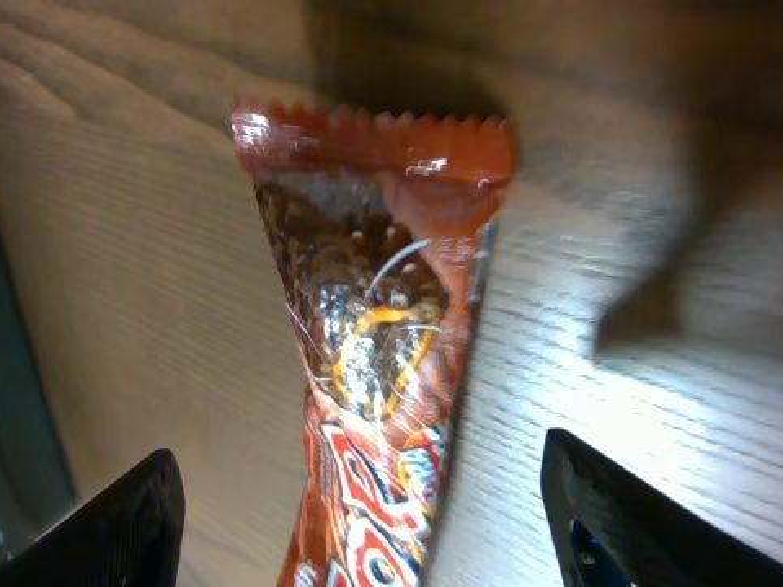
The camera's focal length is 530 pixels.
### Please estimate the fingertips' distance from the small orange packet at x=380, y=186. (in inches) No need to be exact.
Around 2in

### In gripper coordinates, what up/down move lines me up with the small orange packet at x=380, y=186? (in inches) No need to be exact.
Up 2in

